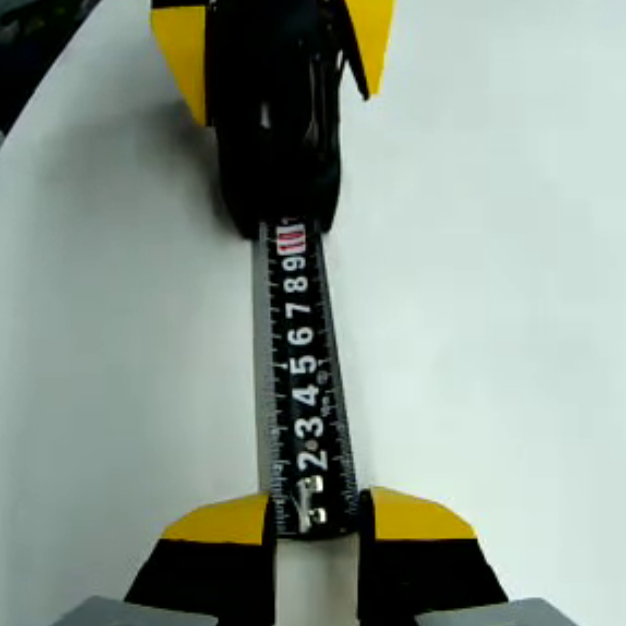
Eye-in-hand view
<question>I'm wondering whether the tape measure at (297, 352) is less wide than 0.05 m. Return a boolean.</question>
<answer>true</answer>
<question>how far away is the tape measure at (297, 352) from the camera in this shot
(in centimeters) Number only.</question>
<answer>14.1</answer>
